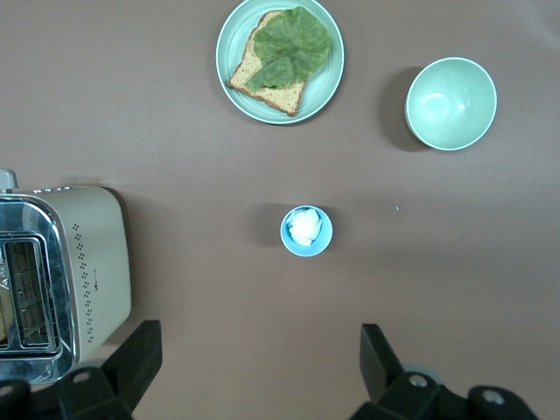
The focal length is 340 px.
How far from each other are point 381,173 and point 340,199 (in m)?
0.081

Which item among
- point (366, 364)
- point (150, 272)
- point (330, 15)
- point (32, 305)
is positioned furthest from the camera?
point (150, 272)

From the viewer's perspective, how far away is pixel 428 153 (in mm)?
564

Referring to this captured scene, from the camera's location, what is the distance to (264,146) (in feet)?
1.858

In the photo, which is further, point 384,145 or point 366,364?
point 384,145

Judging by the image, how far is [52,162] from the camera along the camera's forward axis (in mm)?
573

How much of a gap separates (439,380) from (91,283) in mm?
614

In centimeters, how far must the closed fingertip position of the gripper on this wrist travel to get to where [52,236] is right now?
37.0

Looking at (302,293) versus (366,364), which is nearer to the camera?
(366,364)

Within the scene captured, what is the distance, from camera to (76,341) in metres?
0.442

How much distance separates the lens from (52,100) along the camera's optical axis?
21.99 inches

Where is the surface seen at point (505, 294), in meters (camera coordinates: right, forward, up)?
(0.396, 0.597, -0.143)

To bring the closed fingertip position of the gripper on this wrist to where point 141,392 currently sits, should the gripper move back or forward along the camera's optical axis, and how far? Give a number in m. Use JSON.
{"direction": "back", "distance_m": 0.031}

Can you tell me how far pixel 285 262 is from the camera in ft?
1.950

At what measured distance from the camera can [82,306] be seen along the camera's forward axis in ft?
1.476

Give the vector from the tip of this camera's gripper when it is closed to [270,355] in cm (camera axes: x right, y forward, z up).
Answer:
(-1.2, 45.5, -19.8)

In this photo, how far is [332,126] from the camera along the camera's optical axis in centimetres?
56.0

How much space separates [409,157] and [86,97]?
1.791 ft

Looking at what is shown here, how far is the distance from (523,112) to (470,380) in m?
0.482

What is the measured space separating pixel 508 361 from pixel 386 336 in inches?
9.11

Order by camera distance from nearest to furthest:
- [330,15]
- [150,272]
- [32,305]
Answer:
[32,305], [330,15], [150,272]

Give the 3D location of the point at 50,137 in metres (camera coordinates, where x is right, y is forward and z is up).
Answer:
(-0.392, 0.567, 0.128)

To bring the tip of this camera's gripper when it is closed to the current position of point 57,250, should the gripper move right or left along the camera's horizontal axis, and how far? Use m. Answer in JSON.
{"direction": "left", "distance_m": 0.269}

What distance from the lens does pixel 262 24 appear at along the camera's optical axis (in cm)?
52.2

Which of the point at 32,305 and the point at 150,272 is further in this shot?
the point at 150,272

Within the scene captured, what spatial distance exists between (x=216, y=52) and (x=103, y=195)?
0.288m

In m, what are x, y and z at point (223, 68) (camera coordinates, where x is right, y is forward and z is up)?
(-0.093, 0.534, 0.229)
